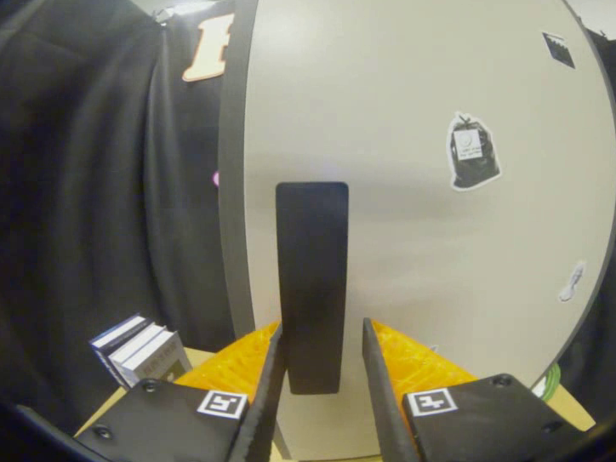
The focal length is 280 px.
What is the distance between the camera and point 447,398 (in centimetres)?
6.4

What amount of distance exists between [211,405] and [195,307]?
77.4 cm

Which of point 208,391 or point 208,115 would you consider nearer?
point 208,391

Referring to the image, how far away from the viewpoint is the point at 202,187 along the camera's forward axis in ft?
2.24

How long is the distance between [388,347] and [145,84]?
0.98m

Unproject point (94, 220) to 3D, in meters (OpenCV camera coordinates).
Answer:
(-0.590, -0.018, 0.598)

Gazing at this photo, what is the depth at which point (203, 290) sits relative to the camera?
73.5 centimetres

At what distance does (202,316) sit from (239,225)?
2.390 feet

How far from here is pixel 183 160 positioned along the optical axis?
68.0 centimetres

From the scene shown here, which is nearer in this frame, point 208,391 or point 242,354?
point 208,391

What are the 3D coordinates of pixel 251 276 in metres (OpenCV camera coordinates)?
(-0.033, 0.031, 0.160)

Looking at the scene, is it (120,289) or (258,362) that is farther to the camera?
(120,289)

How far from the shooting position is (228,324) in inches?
29.35

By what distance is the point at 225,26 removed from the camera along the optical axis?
1.988 ft

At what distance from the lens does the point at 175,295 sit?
74.9 centimetres

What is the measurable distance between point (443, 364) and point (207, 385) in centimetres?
9.3

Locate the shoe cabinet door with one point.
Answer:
(425, 176)

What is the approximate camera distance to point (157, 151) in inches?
27.02
